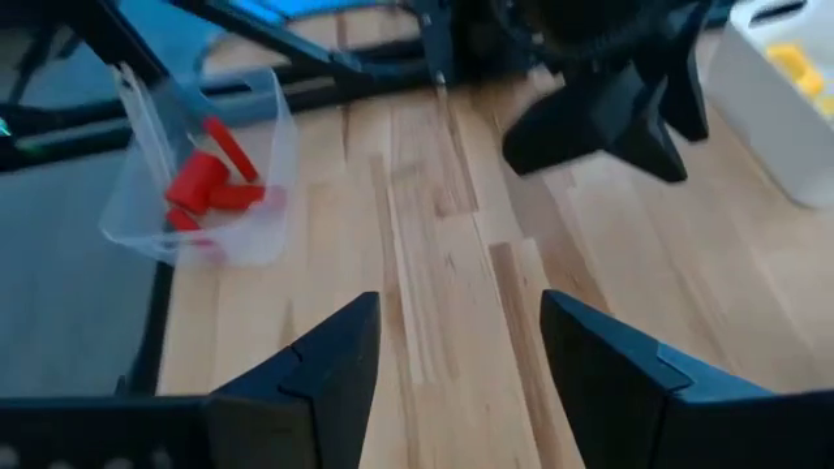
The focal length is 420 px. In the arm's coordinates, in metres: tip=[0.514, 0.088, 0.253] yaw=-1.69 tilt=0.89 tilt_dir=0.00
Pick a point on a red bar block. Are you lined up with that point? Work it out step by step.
Red bar block: at (230, 197)
Spot straight below the gripper: (487, 422)
Offset right in the image ~ -0.256 m
Offset up in the image ~ 0.219 m
Image right, in the arm's axes = (cos(yaw), sin(yaw)) = (cos(-1.69), sin(-1.69)) = (-0.119, -0.993)
Image up, in the arm's axes = (-sin(yaw), cos(yaw)) = (0.993, -0.119)
Move = offset right * image right + offset up * image up = -0.256 * (-0.119, -0.993) + 0.219 * (0.993, -0.119) = (0.248, 0.228) m
New position = tip + move = (0.514, 0.088) + (0.248, 0.228) = (0.762, 0.316) m
Length of the move = sqrt(0.248**2 + 0.228**2) = 0.337 m
Lined up (within 0.02 m)? 0.337 >= 0.02, so no
